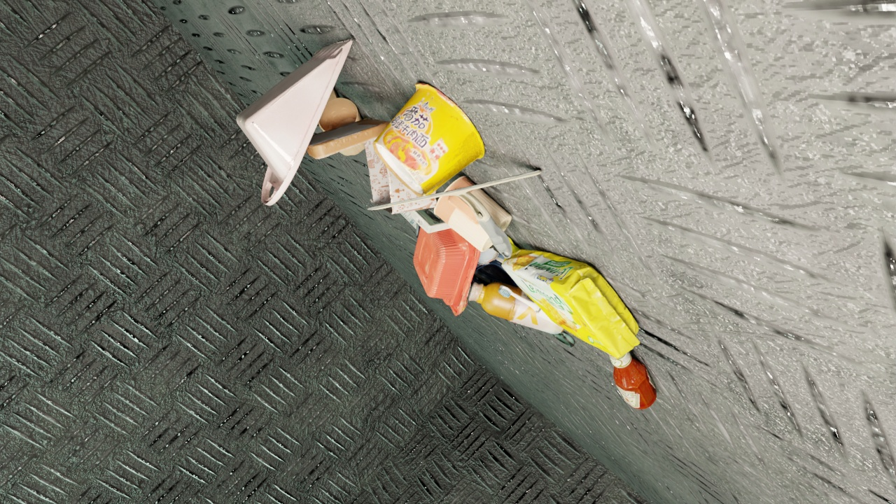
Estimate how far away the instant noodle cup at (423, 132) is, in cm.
92.1
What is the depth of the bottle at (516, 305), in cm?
122.3
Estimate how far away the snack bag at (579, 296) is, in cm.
103.2
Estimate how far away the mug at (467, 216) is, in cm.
105.9
